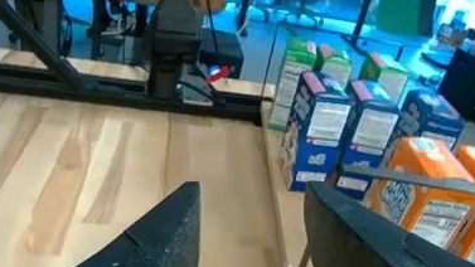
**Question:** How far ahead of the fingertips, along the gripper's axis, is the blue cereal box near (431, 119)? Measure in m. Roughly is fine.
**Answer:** 0.32 metres

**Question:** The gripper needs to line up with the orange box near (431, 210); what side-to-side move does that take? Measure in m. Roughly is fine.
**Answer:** 0.16 metres right

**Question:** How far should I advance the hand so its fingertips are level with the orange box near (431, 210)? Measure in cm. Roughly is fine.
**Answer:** 19 centimetres

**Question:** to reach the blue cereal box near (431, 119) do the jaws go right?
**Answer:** Yep

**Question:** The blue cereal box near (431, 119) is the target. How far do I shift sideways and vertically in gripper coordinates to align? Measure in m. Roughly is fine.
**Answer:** 0.21 metres right and 0.08 metres down

